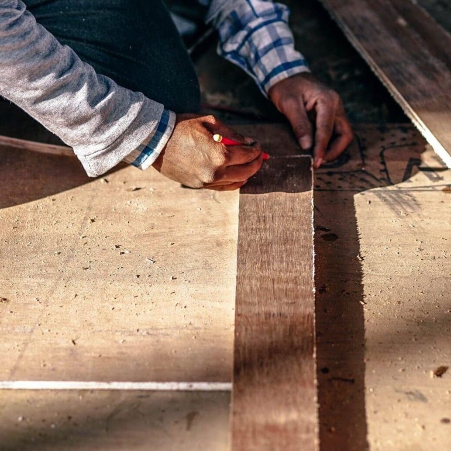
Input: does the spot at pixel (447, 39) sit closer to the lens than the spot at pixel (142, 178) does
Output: nope
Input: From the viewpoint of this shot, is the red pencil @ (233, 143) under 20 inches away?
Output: nope
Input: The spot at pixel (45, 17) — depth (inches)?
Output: approx. 47.3 inches
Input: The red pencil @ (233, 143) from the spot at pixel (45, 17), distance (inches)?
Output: approx. 14.9 inches
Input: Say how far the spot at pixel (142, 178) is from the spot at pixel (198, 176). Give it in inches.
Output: approx. 6.3 inches
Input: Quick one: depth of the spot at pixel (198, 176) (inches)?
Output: approx. 41.2 inches
